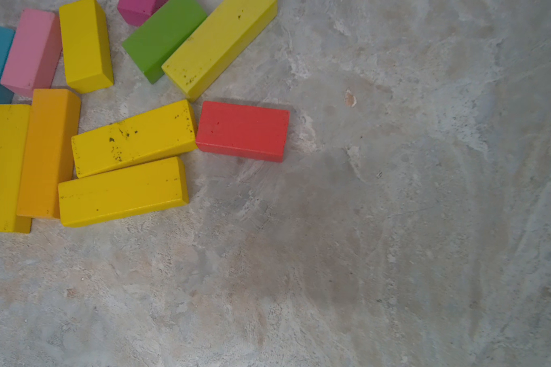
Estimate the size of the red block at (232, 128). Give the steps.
Real size ≈ 6.1 cm
Edge pixels: (198, 124), (286, 136)
Size in the image = √((286 - 198)² + (136 - 124)²) = 89 px
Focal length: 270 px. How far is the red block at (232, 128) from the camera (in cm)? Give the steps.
Depth = focal length · real size / size in the image = 270 · 6.1 / 89 = 18.5 cm
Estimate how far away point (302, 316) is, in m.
0.181
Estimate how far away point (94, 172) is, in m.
0.195
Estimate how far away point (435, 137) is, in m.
0.183
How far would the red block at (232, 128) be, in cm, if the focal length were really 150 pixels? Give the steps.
Depth = focal length · real size / size in the image = 150 · 6.1 / 89 = 10.3 cm
